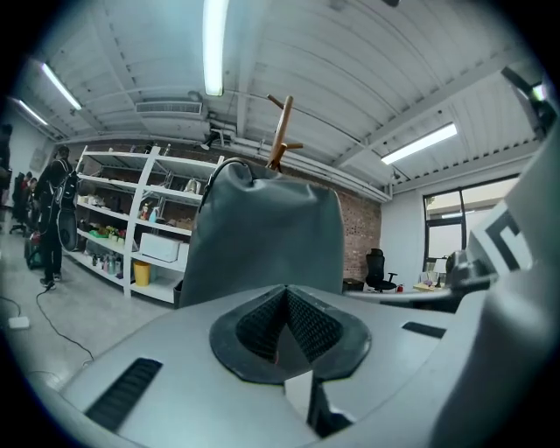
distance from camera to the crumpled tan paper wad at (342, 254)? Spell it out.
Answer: crumpled tan paper wad not found
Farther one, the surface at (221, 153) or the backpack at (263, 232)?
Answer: the surface at (221, 153)
